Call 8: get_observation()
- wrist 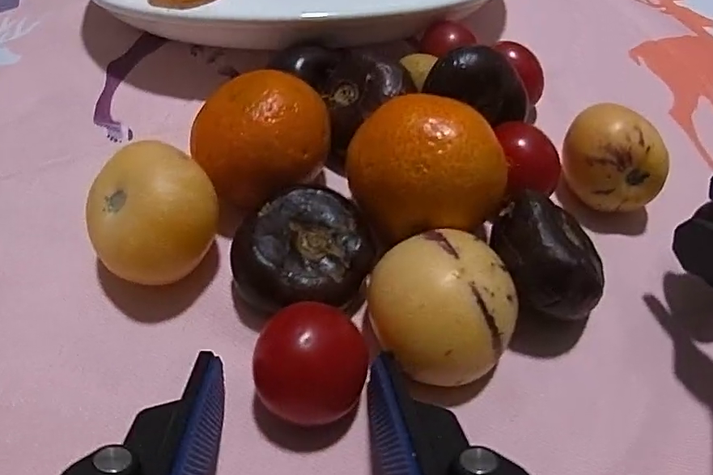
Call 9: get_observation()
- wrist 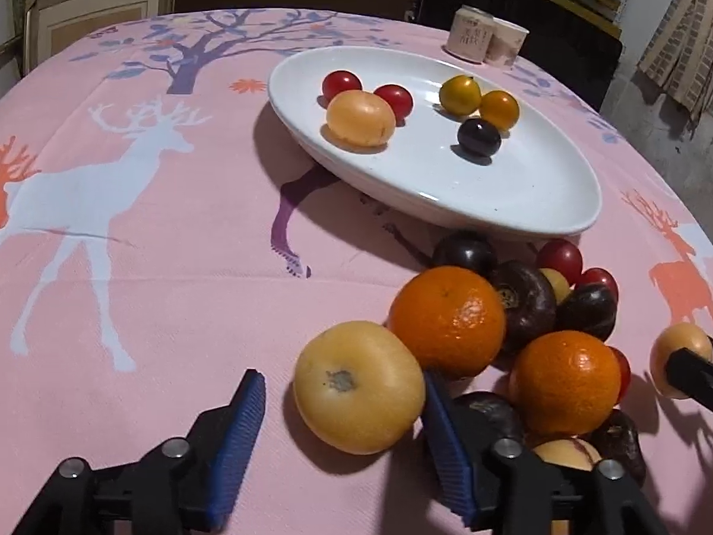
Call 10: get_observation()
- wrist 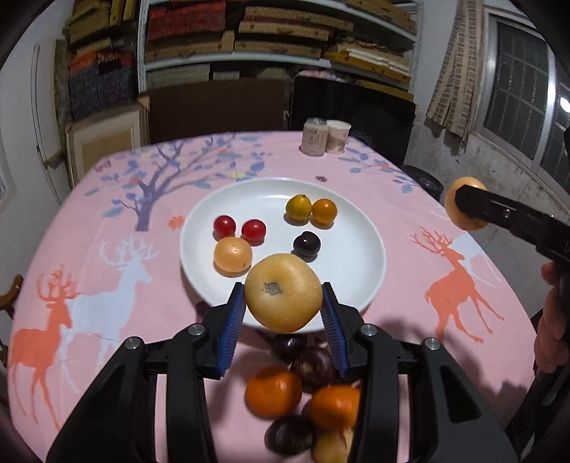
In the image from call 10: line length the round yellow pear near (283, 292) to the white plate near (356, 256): 20.1 centimeters
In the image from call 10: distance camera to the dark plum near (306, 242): 26.1 centimeters
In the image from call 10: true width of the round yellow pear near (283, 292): 3.9 centimeters
